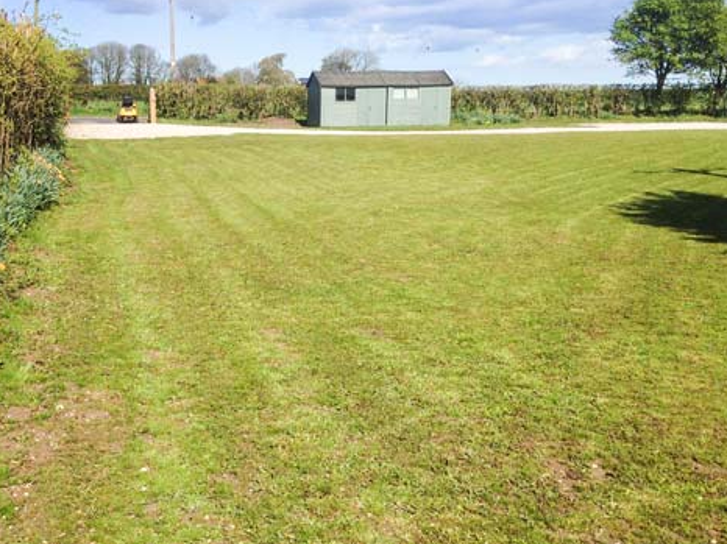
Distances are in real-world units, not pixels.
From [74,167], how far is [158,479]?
1588 cm

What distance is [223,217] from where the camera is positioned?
41.0ft

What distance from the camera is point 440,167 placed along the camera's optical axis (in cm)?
2074

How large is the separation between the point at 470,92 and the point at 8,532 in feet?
157

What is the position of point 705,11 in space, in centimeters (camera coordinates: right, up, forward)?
(3063, 2333, 6285)

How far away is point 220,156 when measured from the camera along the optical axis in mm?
22698

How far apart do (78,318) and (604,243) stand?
805cm

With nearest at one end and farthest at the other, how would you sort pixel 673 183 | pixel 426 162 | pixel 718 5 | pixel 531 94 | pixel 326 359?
pixel 326 359 → pixel 673 183 → pixel 426 162 → pixel 531 94 → pixel 718 5

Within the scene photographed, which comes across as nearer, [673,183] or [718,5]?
[673,183]

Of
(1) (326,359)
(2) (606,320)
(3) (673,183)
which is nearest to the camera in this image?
(1) (326,359)

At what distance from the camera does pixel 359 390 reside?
18.6 feet

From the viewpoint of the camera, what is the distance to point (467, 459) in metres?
4.67

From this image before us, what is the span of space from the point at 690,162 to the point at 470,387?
1898cm

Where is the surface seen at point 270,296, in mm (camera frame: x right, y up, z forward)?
(-1120, -301, 8032)

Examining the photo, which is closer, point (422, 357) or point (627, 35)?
point (422, 357)

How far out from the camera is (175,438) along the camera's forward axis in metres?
4.80

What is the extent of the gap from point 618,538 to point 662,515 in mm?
396

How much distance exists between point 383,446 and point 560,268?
5566 millimetres

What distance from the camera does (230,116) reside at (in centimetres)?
4590

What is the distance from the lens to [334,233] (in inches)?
452

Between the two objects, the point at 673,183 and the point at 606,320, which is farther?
the point at 673,183

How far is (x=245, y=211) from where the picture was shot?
13.2m

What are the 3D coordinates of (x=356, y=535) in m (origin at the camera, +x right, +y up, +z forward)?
(-0.04, -1.53, 3.85)
